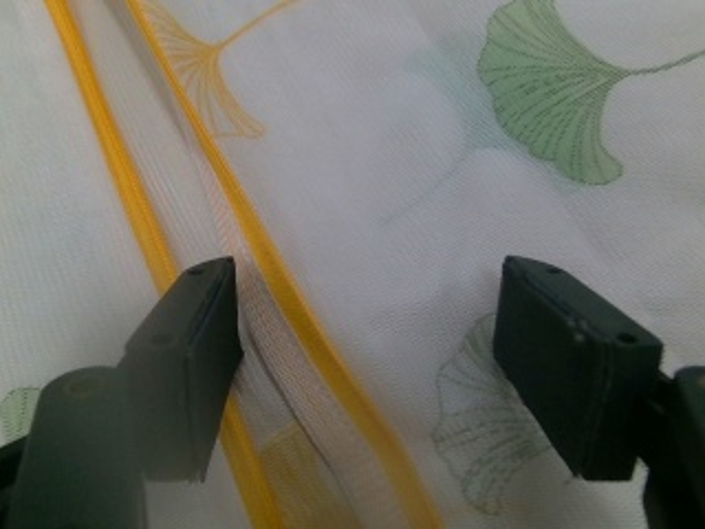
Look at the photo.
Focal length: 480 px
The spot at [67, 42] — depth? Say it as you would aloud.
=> thirteen centimetres
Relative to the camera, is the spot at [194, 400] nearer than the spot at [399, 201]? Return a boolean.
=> true
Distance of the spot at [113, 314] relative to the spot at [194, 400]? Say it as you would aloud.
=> four centimetres
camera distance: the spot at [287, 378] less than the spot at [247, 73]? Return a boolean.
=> true
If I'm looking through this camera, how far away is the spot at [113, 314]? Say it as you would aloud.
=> ten centimetres
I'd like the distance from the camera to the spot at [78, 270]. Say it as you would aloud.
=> eleven centimetres
